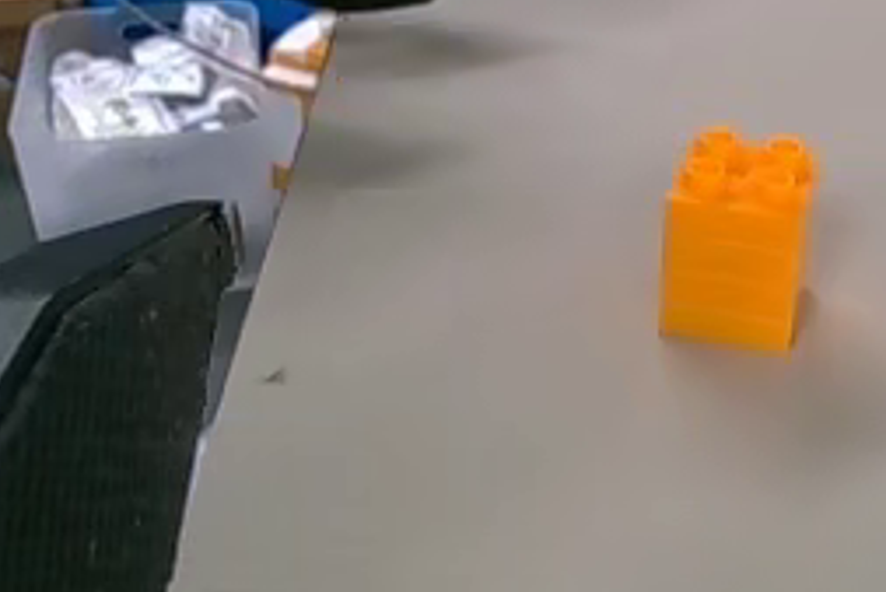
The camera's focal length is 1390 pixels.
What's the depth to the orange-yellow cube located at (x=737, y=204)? 31 cm
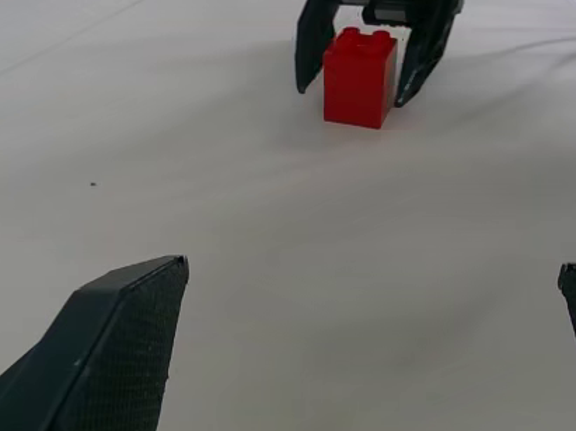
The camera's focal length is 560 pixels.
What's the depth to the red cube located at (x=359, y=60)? 28 cm
